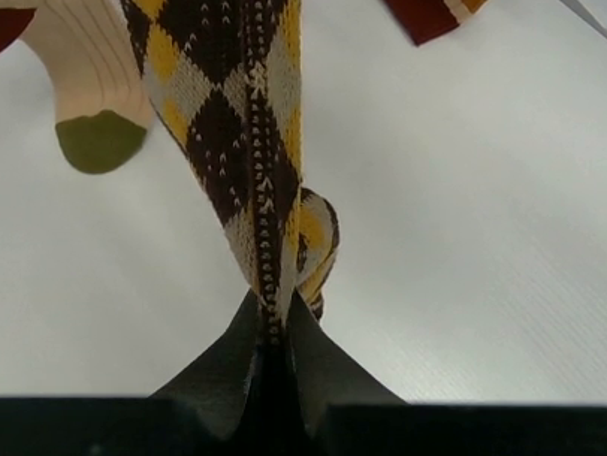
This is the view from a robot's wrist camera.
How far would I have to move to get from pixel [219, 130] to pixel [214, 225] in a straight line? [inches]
10.8 inches
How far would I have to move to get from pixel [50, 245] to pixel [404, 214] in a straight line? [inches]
9.3 inches
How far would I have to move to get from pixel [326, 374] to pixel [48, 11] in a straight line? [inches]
12.4 inches
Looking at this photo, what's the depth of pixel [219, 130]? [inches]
4.7 inches
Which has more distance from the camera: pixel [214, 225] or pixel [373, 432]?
Pixel [214, 225]
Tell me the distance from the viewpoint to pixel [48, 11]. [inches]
12.9 inches
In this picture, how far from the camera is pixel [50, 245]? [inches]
14.8 inches
